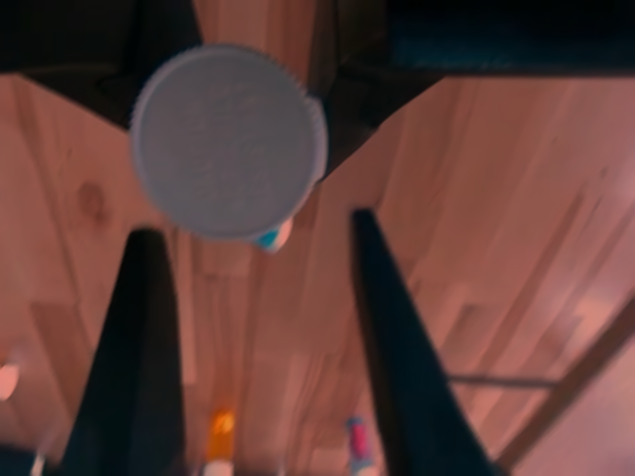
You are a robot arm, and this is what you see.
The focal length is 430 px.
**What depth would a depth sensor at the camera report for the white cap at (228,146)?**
2.4 in.

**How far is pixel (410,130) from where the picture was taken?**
10.6 in.

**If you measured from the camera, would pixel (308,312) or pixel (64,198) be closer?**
Pixel (64,198).

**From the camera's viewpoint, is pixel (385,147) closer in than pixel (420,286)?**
Yes.

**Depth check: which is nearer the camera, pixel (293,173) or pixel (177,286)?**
Pixel (293,173).

